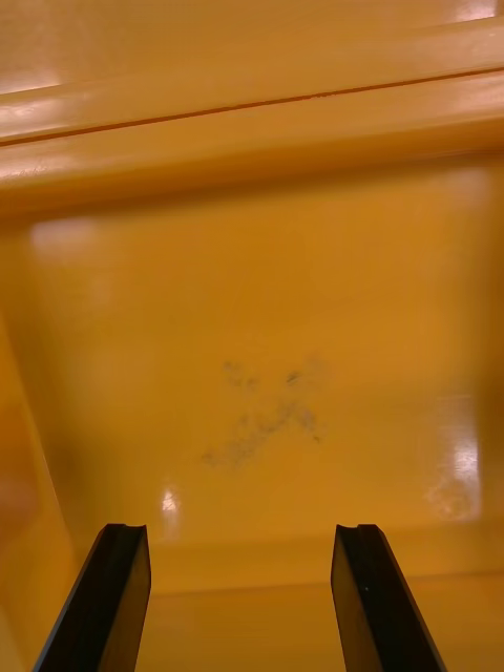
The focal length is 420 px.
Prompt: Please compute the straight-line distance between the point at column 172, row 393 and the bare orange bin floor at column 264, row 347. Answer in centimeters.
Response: 6.1 centimetres

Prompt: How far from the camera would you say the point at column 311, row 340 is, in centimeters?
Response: 23.3 centimetres

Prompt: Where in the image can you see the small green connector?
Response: I can't spot any small green connector.

